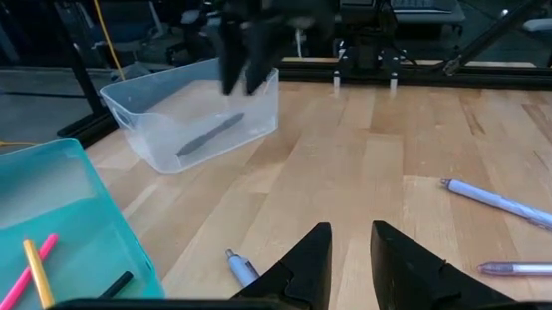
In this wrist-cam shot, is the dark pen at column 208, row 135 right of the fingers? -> No
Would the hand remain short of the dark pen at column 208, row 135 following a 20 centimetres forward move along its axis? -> Yes
